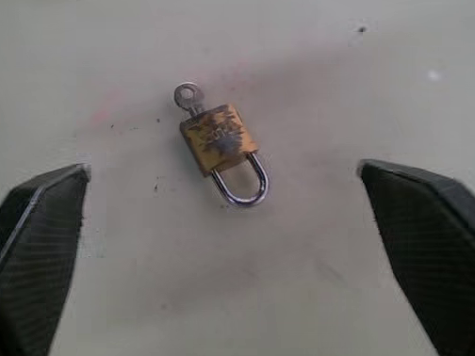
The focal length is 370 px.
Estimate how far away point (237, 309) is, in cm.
12.2
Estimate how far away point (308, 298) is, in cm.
12.0
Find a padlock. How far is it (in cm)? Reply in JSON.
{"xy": [221, 143], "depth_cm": 13.8}
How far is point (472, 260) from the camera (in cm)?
6.2
